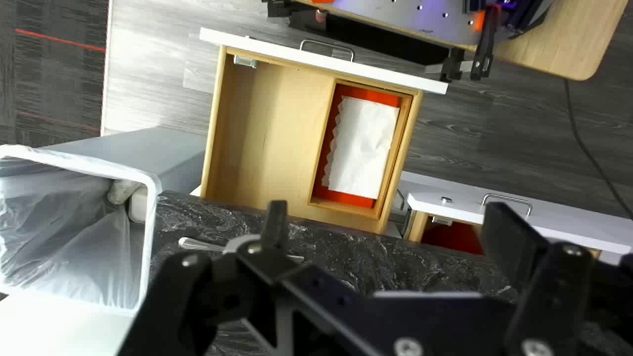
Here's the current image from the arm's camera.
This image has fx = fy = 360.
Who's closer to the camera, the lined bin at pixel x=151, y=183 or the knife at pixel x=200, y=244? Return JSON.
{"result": "knife"}
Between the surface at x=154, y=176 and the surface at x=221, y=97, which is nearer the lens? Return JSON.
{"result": "surface at x=221, y=97"}
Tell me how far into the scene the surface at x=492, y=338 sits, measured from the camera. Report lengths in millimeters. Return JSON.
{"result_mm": 83}
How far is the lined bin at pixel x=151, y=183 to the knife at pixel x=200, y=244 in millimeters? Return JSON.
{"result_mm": 238}
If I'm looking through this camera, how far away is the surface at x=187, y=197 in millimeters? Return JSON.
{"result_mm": 665}
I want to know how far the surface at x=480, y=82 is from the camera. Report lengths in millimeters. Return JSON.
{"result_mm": 1407}
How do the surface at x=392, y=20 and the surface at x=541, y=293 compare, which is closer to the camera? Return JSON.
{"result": "surface at x=541, y=293"}
